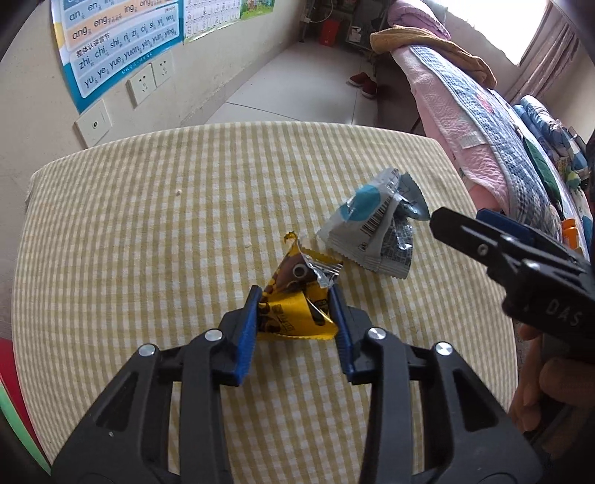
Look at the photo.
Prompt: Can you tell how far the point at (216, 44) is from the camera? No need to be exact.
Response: 0.61 m

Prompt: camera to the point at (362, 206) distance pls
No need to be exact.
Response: 0.15 m

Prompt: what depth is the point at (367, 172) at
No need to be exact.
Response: 0.20 m

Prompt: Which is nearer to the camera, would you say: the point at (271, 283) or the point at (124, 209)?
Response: The point at (271, 283)

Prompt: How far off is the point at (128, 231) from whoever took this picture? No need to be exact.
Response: 0.14 m

